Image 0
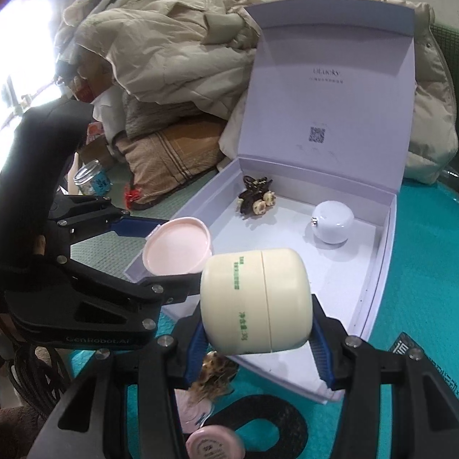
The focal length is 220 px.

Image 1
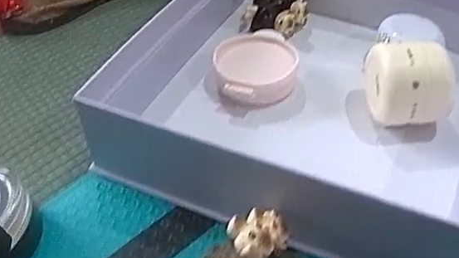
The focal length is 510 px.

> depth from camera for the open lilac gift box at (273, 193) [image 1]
245 millimetres
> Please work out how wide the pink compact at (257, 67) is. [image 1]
58 millimetres
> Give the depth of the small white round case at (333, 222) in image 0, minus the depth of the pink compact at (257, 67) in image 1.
-109 millimetres
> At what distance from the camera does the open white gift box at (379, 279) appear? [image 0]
169 millimetres
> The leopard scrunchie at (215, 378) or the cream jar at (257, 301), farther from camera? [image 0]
the leopard scrunchie
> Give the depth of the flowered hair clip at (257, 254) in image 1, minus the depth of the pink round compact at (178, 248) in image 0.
59 millimetres
